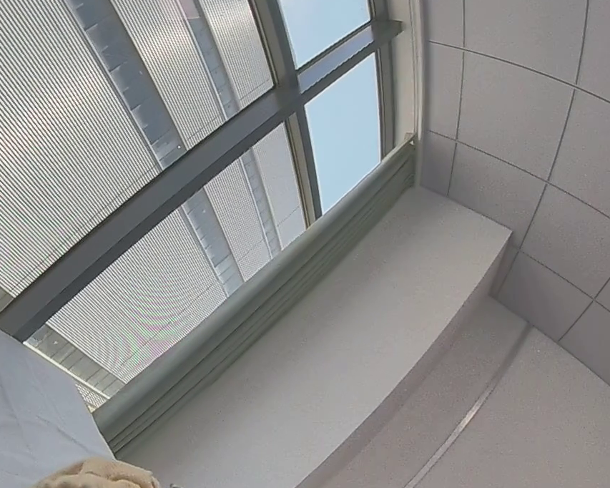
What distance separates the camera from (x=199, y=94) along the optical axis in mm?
1460

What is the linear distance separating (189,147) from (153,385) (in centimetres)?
116.2

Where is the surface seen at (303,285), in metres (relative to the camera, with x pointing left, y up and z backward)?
(0.005, -0.246, -2.308)

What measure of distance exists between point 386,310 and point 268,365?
77.8 centimetres

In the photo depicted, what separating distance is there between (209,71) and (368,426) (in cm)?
198.2

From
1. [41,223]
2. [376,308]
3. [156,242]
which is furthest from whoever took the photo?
[376,308]

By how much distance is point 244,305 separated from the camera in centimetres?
193.4

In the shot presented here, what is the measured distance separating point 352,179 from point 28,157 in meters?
2.00

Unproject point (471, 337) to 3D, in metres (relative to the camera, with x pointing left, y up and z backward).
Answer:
(-1.284, -0.645, -2.818)

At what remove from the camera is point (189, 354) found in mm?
1751

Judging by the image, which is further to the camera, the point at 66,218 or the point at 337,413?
the point at 337,413

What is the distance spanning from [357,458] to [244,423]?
0.95 meters

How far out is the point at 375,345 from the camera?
215.8 centimetres

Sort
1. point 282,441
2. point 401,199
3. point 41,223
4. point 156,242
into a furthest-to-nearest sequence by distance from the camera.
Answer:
point 401,199
point 282,441
point 156,242
point 41,223

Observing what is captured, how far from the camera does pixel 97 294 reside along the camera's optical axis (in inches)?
51.83

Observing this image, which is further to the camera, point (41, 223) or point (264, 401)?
point (264, 401)

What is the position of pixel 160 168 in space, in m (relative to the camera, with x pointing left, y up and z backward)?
(0.572, 0.326, -1.448)

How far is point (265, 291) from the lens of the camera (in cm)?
201.3

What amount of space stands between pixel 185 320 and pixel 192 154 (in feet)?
2.78

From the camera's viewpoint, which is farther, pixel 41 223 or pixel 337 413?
pixel 337 413

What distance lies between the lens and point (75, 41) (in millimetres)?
962

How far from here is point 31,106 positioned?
0.92 metres

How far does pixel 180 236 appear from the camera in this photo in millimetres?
1562
